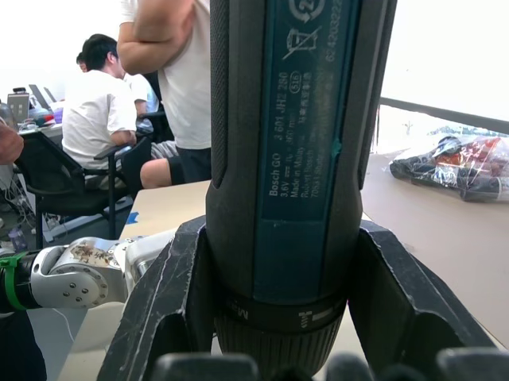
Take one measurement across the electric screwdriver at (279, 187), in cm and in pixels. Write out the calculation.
True size ≈ 3.1 cm
Edges: (210, 186), (360, 189)
Size in the image = √((360 − 210)² + (189 − 186)²) = 150 px
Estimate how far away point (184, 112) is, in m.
0.96
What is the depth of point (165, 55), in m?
0.86
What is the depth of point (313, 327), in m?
0.07
